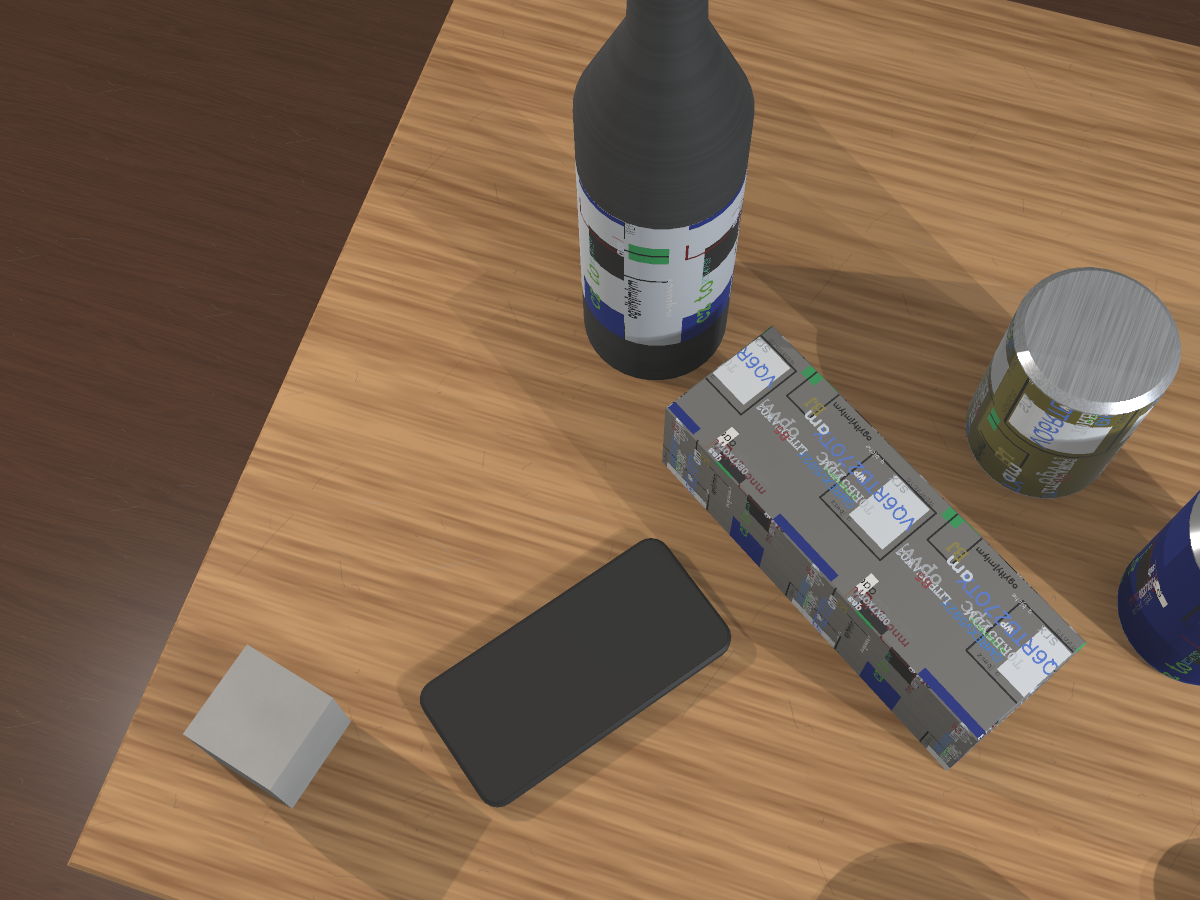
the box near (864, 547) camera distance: 0.67 meters
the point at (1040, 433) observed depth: 0.69 meters
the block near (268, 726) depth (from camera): 0.67 meters
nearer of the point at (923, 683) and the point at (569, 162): The point at (923, 683)
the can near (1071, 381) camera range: 0.66 meters
